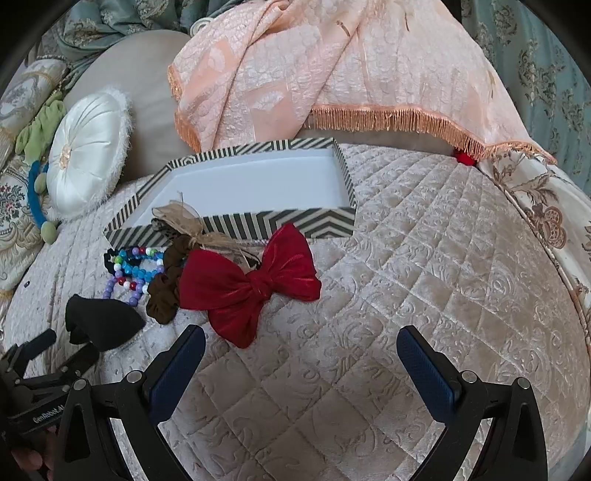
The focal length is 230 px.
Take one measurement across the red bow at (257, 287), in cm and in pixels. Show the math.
Real span ≈ 10.6 cm
Opposite edges: (184, 308), (316, 271)
Apparent span = √((316 − 184)² + (308 − 271)²) = 137 px
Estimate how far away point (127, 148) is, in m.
0.388
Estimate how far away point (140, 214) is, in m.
0.307
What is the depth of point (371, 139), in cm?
42.4
